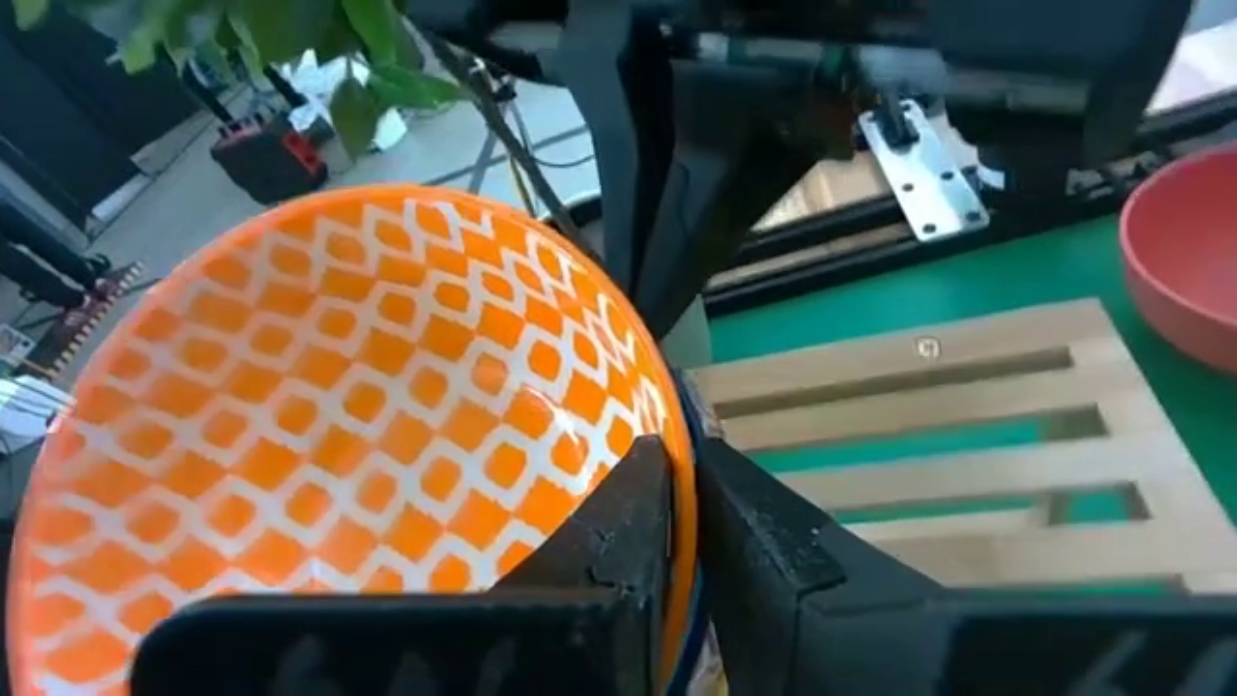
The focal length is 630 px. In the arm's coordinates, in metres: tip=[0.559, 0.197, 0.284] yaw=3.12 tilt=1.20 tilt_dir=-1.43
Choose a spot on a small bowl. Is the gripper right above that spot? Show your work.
Small bowl: at (1179, 215)
Spot straight below the gripper: (682, 463)
Gap right in the picture ~ 0.250 m
Gap up in the picture ~ 0.253 m
Picture right, in the arm's axes = (cos(yaw), sin(yaw)) = (cos(3.12), sin(3.12)) = (-1.000, 0.022)
Picture up, in the arm's axes = (-sin(yaw), cos(yaw)) = (-0.022, -1.000)
Move = gap right * picture right + gap up * picture up = 0.250 * (-1.000, 0.022) + 0.253 * (-0.022, -1.000) = (-0.256, -0.247) m
New position = tip + move = (0.559, 0.197) + (-0.256, -0.247) = (0.303, -0.050) m
Length of the move = sqrt((-0.256)**2 + (-0.247)**2) = 0.356 m
Lined up (within 0.02 m)? 0.356 >= 0.02, so no
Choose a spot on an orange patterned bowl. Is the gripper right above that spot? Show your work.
Orange patterned bowl: at (372, 393)
Spot straight below the gripper: (682, 463)
Gap right in the picture ~ -0.081 m
Gap up in the picture ~ 0.045 m
Picture right, in the arm's axes = (cos(yaw), sin(yaw)) = (cos(3.12), sin(3.12)) = (-1.000, 0.022)
Picture up, in the arm's axes = (-sin(yaw), cos(yaw)) = (-0.022, -1.000)
Move = gap right * picture right + gap up * picture up = -0.081 * (-1.000, 0.022) + 0.045 * (-0.022, -1.000) = (0.080, -0.047) m
New position = tip + move = (0.559, 0.197) + (0.080, -0.047) = (0.639, 0.150) m
Length of the move = sqrt(0.080**2 + (-0.047)**2) = 0.093 m
Lined up (within 0.02 m)? 0.093 >= 0.02, so no
